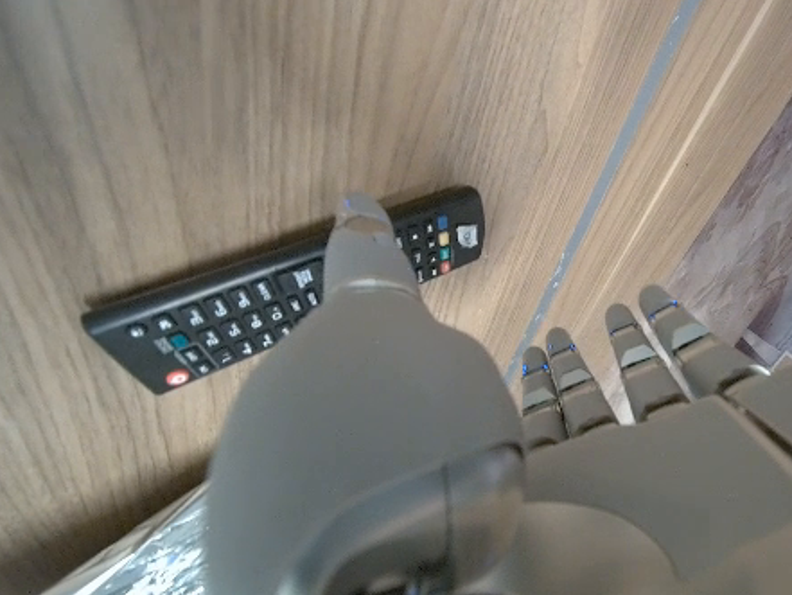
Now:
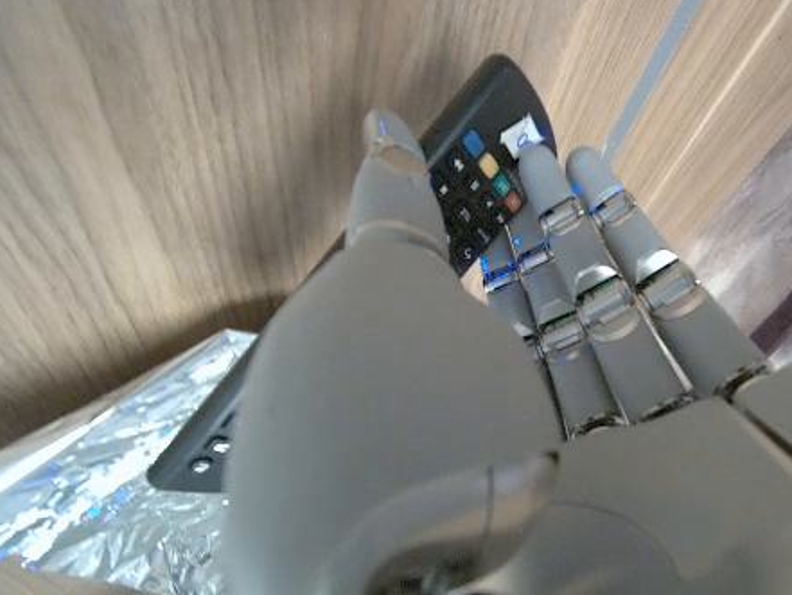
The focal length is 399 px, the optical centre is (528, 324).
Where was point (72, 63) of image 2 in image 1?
[178, 262]
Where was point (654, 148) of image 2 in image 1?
[602, 251]
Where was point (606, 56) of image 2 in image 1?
[558, 197]
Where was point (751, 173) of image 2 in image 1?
[683, 257]
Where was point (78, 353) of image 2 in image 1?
[116, 485]
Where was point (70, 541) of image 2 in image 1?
out of view
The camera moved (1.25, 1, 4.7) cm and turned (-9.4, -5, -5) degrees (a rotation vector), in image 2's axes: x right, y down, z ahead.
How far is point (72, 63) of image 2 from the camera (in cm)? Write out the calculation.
Match in image 1: (178, 262)
Lens distortion: small, but non-square pixels can throw off triangulation
Estimated depth ≈ 12.0 cm
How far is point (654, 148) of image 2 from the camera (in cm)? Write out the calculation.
Match in image 1: (602, 251)
Lens distortion: small, but non-square pixels can throw off triangulation
Estimated depth ≈ 32.0 cm
